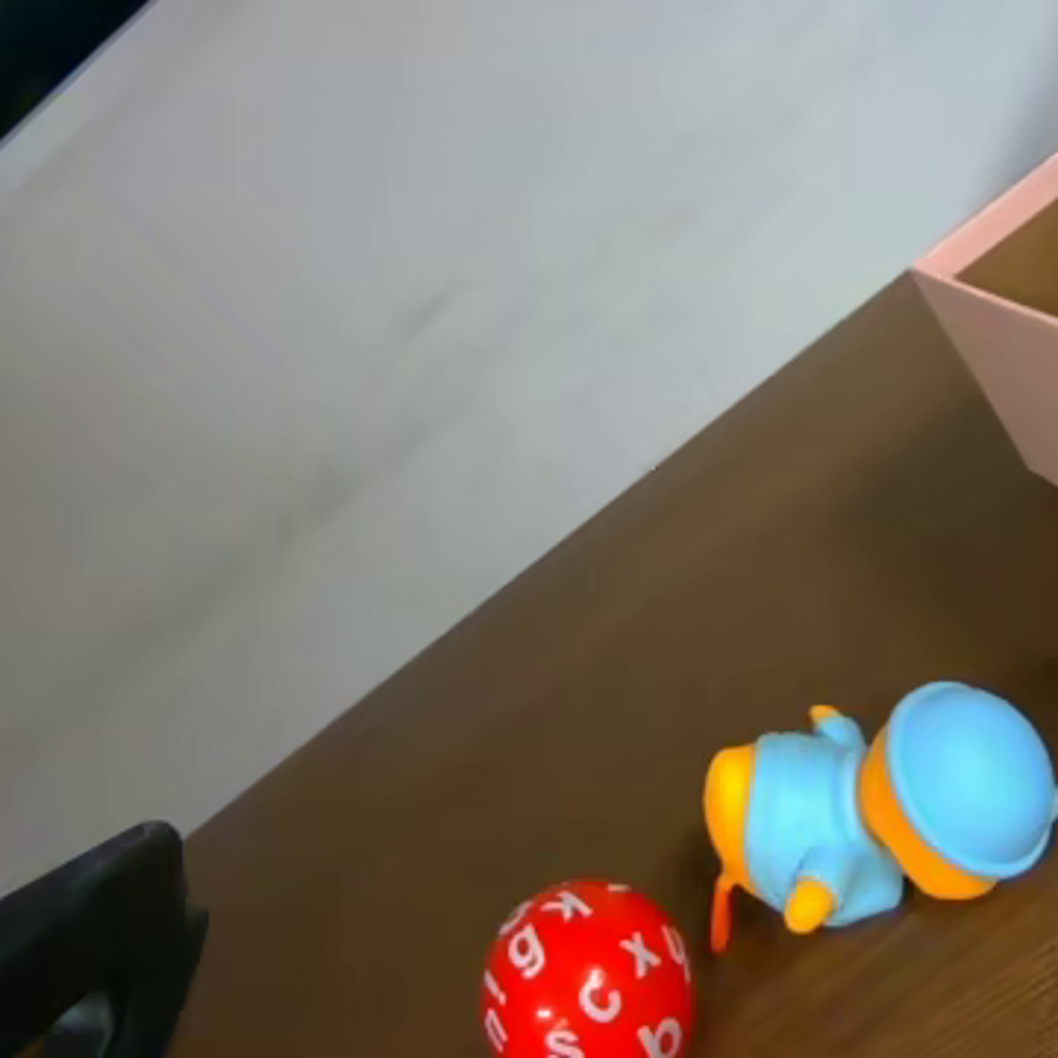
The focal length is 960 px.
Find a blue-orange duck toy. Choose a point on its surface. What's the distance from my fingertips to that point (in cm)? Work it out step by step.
Where the fingertips would meet: pixel (648, 869), depth ≈ 9.5 cm
Blue-orange duck toy: pixel (841, 812), depth ≈ 27.7 cm
Forward = object depth - fingertip depth = 27.7 - 9.5 = 18.2 cm
Right of the fingertips ≈ 5.4 cm
Down from the fingertips ≈ 4.8 cm
Straight-line distance = sqrt(forward^2 + right^2 + down^2) = sqrt(18.2^2 + 5.4^2 + 4.8^2) = 19.6 cm
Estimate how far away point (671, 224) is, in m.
0.579
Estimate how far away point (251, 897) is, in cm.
55.9
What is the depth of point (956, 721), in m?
0.259
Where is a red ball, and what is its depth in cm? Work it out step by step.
Position in the image: (586, 965)
Edges: (486, 969), (689, 969)
Span in the image = 689 - 486 = 203 px
Real span ≈ 5.9 cm
Depth = focal length * real span / span in the image = 960 * 5.9 / 203 = 27.9 cm
